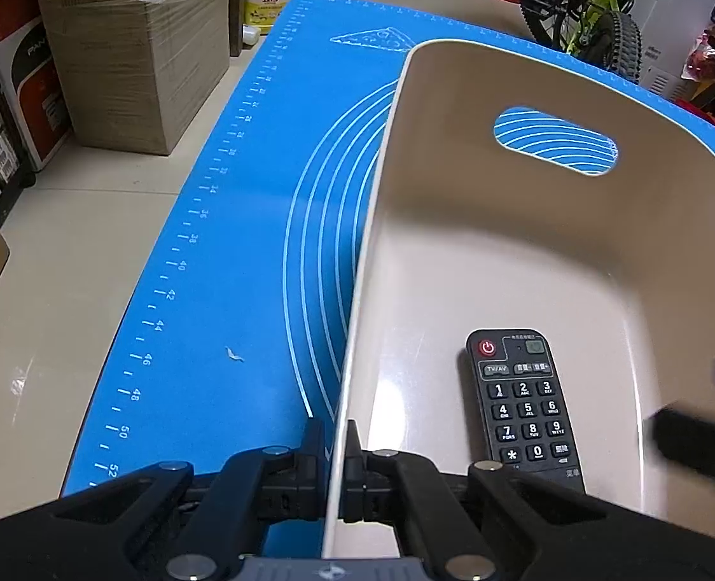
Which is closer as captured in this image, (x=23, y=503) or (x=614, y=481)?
(x=614, y=481)

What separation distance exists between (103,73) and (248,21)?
22.73 inches

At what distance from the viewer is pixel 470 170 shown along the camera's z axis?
0.270m

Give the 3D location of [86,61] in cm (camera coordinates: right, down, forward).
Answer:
(-50.7, -44.6, 72.2)

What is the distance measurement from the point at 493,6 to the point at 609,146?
1.677 meters

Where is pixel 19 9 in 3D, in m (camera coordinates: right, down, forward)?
(-0.607, -0.531, 0.592)

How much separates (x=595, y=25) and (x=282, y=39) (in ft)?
1.964

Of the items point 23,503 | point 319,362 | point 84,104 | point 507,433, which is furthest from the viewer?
point 84,104

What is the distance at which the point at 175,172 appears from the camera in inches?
35.23

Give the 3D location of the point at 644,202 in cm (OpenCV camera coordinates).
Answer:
(18.2, -5.8, 25.8)

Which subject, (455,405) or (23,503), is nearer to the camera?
(455,405)

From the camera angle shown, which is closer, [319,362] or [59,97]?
[319,362]

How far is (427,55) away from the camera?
205 mm

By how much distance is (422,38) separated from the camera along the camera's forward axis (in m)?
0.443

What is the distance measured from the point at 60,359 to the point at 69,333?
1.84 inches

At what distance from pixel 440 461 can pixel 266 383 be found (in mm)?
91

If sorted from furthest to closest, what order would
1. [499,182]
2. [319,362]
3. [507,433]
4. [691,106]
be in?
1. [691,106]
2. [499,182]
3. [319,362]
4. [507,433]

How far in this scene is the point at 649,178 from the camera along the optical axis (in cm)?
24.7

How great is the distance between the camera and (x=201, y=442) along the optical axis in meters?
0.202

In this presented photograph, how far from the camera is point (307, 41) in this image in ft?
1.331

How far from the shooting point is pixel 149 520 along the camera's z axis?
6.5cm

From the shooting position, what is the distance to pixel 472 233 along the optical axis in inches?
11.53

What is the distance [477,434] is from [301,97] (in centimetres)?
27.9
